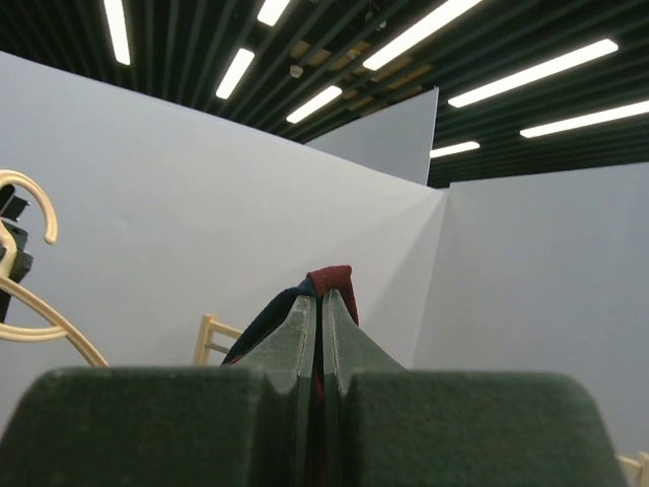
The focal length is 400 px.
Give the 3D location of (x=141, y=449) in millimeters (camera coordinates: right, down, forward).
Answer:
(-14, 15, 30)

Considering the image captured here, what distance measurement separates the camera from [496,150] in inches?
137.36

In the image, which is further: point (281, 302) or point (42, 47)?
point (42, 47)

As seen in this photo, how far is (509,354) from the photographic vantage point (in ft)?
2.340

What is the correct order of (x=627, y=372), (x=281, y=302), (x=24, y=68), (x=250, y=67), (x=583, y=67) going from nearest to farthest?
(x=281, y=302) → (x=627, y=372) → (x=24, y=68) → (x=583, y=67) → (x=250, y=67)

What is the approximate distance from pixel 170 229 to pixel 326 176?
12.65 inches

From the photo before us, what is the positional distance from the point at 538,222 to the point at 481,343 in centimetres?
25.3

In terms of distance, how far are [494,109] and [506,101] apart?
117 millimetres

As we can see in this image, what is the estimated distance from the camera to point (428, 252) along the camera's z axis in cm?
92.1

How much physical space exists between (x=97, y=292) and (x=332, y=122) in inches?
128.98

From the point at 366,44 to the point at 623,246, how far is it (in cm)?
232.5

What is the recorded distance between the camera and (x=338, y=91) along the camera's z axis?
3.067 metres

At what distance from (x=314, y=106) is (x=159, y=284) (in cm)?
290.7

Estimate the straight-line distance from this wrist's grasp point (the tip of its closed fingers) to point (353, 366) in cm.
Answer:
7.2

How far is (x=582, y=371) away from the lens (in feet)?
1.972

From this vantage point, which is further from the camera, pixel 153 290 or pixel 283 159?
pixel 283 159

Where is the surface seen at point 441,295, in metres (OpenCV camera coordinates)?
(0.261, 0.107, 0.892)

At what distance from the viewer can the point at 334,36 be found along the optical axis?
7.935ft

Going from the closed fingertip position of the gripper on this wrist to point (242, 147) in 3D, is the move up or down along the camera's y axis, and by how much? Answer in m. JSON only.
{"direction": "up", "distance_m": 0.209}

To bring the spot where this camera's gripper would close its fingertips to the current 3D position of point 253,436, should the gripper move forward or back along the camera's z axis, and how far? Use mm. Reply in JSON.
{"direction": "back", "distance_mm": 116}

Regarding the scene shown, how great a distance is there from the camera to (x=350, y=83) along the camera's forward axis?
2.980 metres

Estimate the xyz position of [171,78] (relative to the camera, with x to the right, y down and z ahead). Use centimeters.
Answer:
(-129.0, -142.7, 333.2)

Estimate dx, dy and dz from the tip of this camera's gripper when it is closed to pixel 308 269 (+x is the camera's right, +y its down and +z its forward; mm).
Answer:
(-31, 24, 654)

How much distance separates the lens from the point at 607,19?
198.5cm

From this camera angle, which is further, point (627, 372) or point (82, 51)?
point (82, 51)

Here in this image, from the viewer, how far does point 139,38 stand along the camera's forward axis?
9.345ft

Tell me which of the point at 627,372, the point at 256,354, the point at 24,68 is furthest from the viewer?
the point at 24,68
